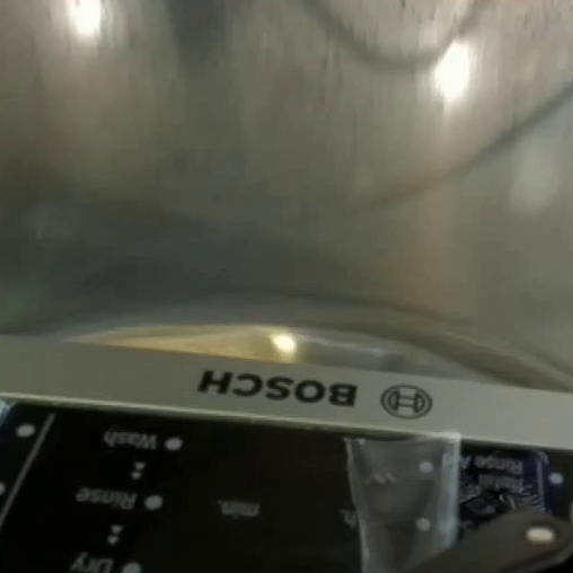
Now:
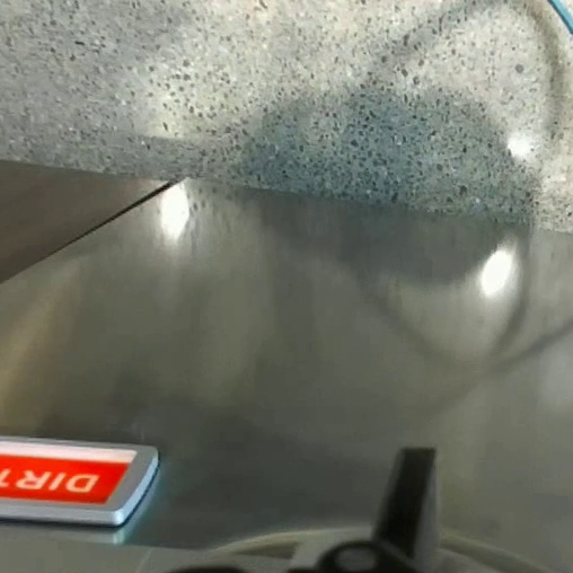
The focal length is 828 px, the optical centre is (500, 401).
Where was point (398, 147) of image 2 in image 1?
out of view
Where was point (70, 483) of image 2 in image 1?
out of view
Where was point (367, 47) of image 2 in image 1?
out of view
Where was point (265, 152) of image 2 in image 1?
out of view
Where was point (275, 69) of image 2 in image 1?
out of view
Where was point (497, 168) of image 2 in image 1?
out of view
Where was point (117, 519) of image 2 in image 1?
out of view
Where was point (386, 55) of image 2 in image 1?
out of view
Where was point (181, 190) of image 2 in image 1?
out of view
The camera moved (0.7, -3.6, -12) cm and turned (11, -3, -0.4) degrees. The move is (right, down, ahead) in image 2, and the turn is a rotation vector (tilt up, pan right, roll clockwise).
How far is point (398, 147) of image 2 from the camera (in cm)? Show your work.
Match in image 1: out of view, so can't triangulate
Depth by eye: about 92.7 cm
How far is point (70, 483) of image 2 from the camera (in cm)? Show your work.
Match in image 1: out of view, so can't triangulate
Depth by eye: about 35.3 cm
